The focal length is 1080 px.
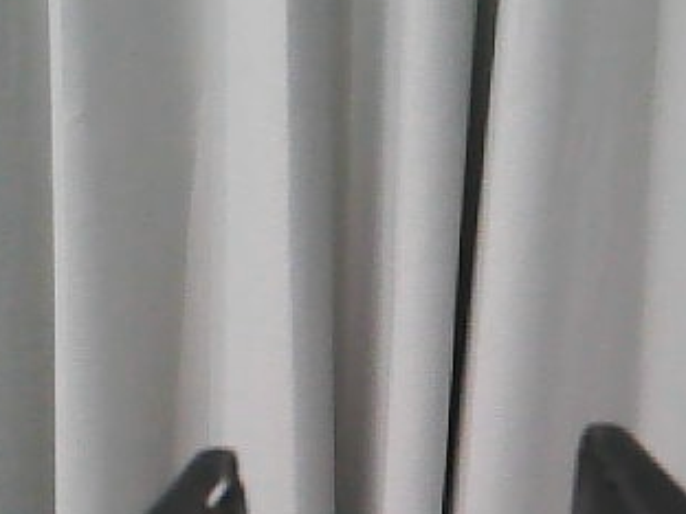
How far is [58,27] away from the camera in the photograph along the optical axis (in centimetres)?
65.7

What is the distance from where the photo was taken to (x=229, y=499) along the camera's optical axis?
0.102 m

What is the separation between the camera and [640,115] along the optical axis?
0.665 meters

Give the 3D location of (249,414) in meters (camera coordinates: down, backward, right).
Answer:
(0.098, -0.687, -0.058)

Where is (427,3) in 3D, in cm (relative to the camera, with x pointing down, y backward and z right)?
(-14.8, -62.7, 4.9)

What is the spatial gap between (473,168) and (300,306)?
13.8 centimetres

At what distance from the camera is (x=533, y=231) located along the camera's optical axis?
65.1 centimetres

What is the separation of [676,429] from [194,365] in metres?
0.312

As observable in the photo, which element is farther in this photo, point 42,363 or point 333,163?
point 42,363

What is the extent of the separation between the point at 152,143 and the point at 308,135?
109 millimetres

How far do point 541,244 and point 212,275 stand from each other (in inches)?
8.30

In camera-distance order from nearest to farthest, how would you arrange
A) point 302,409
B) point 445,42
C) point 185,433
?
point 445,42, point 302,409, point 185,433

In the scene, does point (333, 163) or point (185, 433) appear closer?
point (333, 163)

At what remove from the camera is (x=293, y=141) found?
0.649 m

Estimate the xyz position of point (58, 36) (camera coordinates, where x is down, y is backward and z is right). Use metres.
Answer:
(-0.133, -0.658, -0.170)

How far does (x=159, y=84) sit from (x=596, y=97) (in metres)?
0.275

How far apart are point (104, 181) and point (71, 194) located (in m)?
0.023

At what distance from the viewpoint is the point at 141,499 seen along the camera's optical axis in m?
0.717

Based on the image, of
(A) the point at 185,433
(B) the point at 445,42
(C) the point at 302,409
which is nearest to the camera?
(B) the point at 445,42

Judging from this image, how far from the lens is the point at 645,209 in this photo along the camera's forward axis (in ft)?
2.217

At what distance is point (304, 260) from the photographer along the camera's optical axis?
0.662m

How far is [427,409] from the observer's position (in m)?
0.665

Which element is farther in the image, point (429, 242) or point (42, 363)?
point (42, 363)
